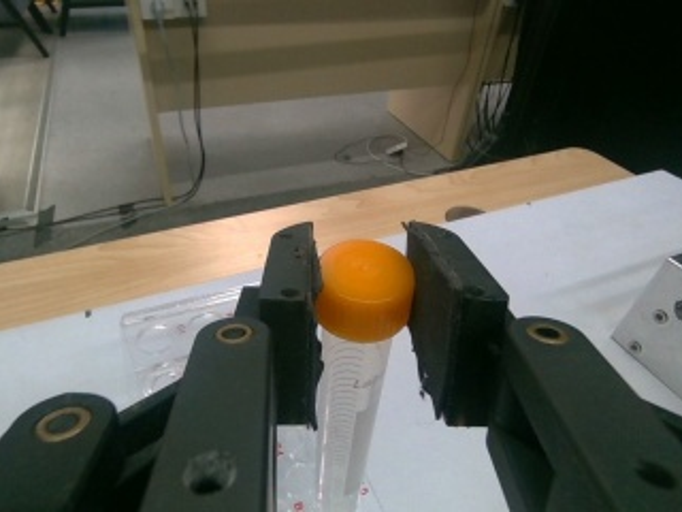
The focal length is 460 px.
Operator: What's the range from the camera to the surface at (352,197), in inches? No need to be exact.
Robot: About 19 inches
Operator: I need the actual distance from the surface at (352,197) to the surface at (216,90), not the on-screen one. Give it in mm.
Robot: About 1071 millimeters
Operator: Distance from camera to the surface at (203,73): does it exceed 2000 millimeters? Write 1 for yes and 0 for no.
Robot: 0
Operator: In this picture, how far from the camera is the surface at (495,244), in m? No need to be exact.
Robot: About 0.41 meters
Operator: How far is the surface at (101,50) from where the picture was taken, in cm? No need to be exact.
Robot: About 281 centimeters
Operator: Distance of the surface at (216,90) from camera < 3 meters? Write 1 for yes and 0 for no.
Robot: 1
